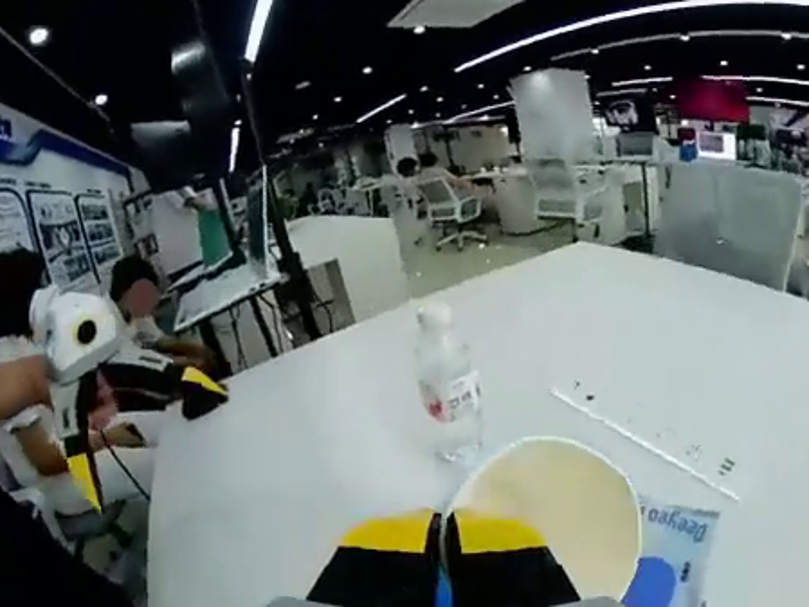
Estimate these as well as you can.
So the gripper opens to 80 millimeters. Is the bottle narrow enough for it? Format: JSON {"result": true}
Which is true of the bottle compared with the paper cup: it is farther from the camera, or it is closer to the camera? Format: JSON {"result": "farther"}
